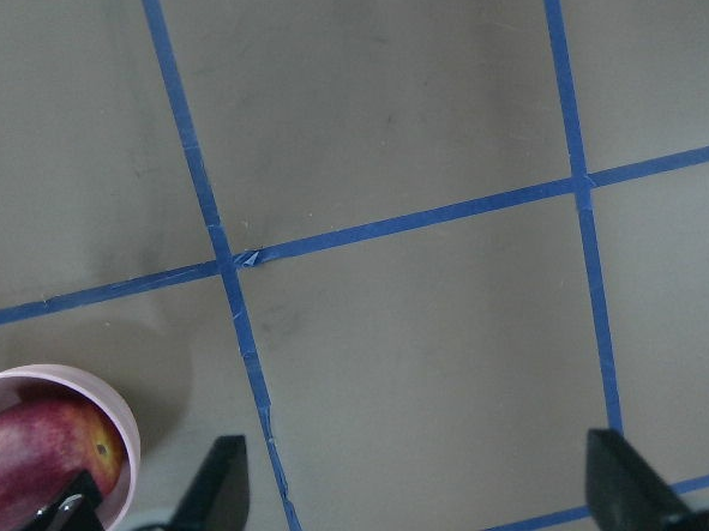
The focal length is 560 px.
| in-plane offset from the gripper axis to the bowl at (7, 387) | left by 0.228 m, down by 0.044 m |
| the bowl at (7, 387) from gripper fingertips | 0.283 m |
